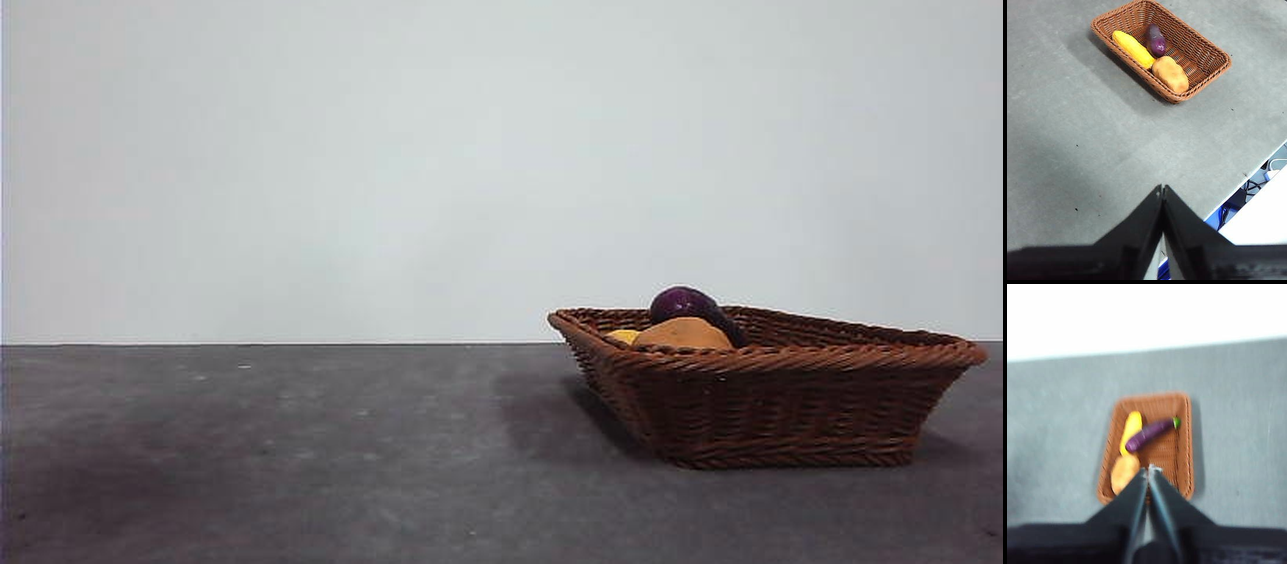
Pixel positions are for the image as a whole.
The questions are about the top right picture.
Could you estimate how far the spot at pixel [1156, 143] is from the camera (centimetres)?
About 52.3 centimetres

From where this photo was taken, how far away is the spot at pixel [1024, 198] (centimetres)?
About 44.6 centimetres

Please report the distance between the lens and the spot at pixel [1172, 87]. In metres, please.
About 0.530 metres

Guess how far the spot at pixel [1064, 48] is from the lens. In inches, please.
About 24.7 inches

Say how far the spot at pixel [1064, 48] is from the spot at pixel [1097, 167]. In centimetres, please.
About 31.5 centimetres

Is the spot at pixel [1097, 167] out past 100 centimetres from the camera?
No

